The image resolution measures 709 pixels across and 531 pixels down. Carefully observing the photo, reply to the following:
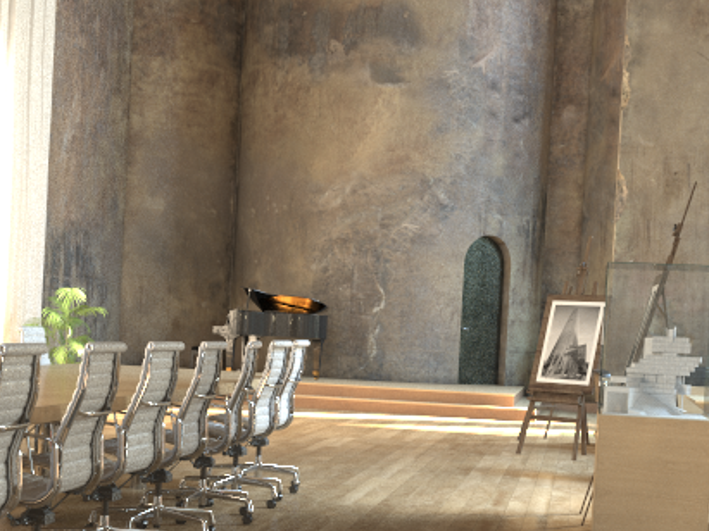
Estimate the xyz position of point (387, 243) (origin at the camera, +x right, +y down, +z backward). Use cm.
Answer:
(47, -31, -2296)

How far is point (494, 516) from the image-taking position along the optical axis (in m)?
9.40

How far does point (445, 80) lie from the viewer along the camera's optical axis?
2314cm

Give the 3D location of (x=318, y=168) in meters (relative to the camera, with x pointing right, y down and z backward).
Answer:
(-0.57, -1.47, -23.29)

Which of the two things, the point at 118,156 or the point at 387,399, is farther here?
the point at 118,156

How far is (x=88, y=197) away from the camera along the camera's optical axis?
22.0 m

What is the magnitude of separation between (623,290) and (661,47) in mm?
37434

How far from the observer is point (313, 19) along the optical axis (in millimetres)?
23494

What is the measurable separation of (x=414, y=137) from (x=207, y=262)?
4.08 metres

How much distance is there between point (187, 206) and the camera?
79.7 feet

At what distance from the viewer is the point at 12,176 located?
18588 millimetres

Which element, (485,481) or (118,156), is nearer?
(485,481)

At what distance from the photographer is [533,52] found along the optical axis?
78.8 feet

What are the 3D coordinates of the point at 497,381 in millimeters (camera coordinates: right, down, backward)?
(2203, 1819, -23735)

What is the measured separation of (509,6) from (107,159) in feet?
21.4

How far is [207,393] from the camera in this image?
7.80 m

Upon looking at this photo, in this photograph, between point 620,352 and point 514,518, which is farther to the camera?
point 620,352

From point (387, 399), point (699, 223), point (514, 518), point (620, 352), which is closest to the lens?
point (514, 518)

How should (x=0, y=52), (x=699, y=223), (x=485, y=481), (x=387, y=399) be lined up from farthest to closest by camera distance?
1. (x=387, y=399)
2. (x=0, y=52)
3. (x=699, y=223)
4. (x=485, y=481)

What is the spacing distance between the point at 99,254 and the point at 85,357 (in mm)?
17213

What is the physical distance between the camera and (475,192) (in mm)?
23264

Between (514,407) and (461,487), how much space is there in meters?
9.30

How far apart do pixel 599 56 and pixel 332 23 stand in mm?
4234
